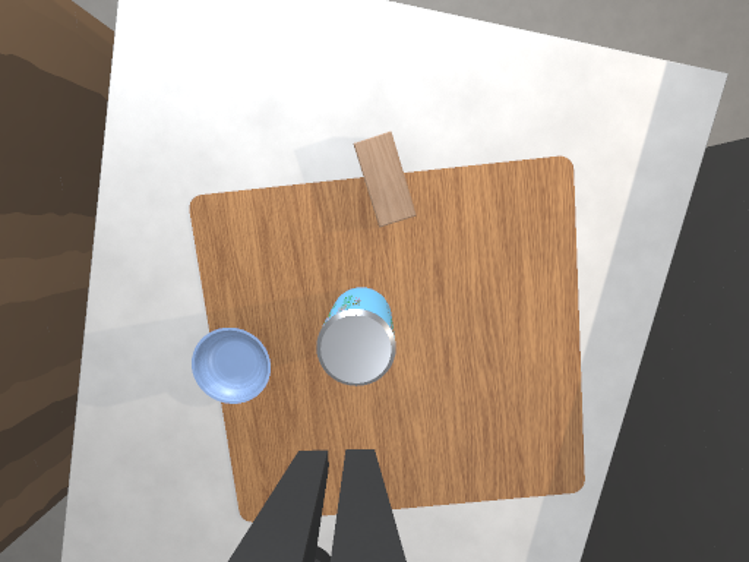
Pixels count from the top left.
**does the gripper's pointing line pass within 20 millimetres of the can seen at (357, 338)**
no

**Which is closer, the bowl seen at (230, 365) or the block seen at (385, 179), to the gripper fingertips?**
the block

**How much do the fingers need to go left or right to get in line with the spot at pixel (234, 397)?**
left by 145 millimetres

